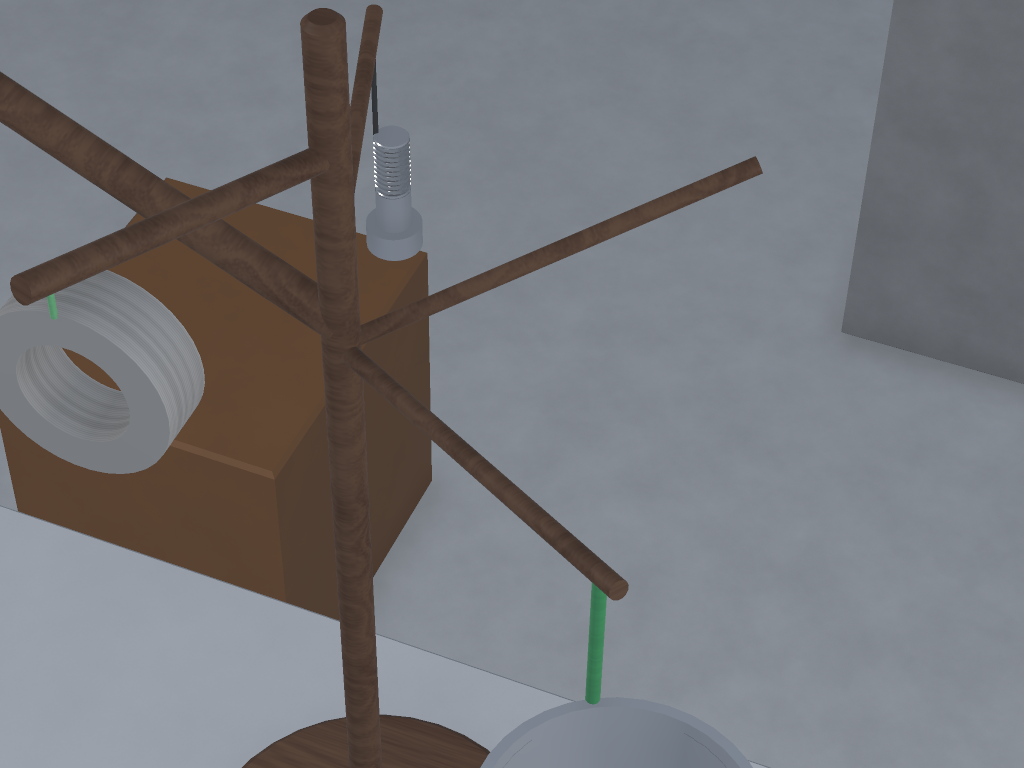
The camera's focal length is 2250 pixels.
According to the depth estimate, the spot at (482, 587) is 208.0 centimetres from the camera.
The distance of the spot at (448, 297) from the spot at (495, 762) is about 14.3 centimetres.
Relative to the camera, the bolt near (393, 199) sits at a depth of 72.5 centimetres.
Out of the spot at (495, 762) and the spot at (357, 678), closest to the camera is the spot at (495, 762).
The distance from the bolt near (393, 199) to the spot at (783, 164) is 184.1 centimetres.
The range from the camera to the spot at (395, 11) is 272.3 centimetres.
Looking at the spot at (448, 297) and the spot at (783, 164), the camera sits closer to the spot at (448, 297).
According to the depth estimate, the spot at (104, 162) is 63.4 centimetres from the camera.
